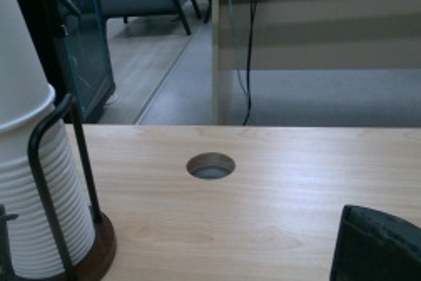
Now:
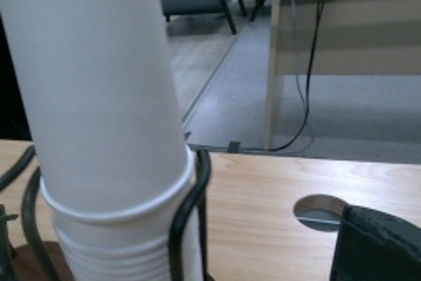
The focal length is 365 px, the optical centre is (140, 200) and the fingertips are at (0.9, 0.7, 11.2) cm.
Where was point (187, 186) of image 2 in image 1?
[46, 112]
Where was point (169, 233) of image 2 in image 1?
[28, 148]
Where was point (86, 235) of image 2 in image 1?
out of view
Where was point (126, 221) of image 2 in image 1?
out of view
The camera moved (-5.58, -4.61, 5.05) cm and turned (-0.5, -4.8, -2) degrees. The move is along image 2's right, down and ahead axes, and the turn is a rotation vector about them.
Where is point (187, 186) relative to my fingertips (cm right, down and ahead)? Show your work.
In image 1: (46, 112)
Lens distortion: small
Corrected for the turn = (46, 112) rotated by (0.5, 4.8, 2) degrees = (81, 108)
Parallax in x = 81 - 187 = -106 px
Pixels from centre = 81 - 140 = -59 px
Depth = (focal length · move right - pixels from centre · move ahead) / parallax = (365 · (-5.58) - (-59) · 5.05) / (-106) = (-2036.7 - (-297.95)) / (-106) = -1738.75 / (-106) = 16.4 cm
Right of the camera = (x - centre x) · depth / focal length = (187 - 140) · 16.4 / 365 = 2.1 cm
Down from the camera = (y - centre y) · depth / focal length = (186 - 200) · 16.4 / 365 = -0.6 cm
From the fingertips = (right, down, depth) - fingertips = (2.1, -0.6, 16.4) - (0.9, 0.7, 11.2) = (1.2, -1.3, 5.2) cm
Between the fingers? no
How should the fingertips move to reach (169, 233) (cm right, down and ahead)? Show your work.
In image 1: (28, 148)
Lens distortion: small
Corrected for the turn = (28, 148) rotated by (0.5, 4.8, 2) degrees = (62, 143)
Parallax in x = 62 - 169 = -107 px
Pixels from centre = 62 - 140 = -78 px
Depth = (focal length · move right - pixels from centre · move ahead) / parallax = (365 · (-5.58) - (-78) · 5.05) / (-107) = (-2036.7 - (-393.9)) / (-107) = -1642.8 / (-107) = 15.4 cm
Right of the camera = (x - centre x) · depth / focal length = (169 - 140) · 15.4 / 365 = 1.2 cm
Down from the camera = (y - centre y) · depth / focal length = (233 - 200) · 15.4 / 365 = 1.4 cm
From the fingertips = (right, down, depth) - fingertips = (1.2, 1.4, 15.4) - (0.9, 0.7, 11.2) = (0.3, 0.7, 4.2) cm
Between the fingers? no
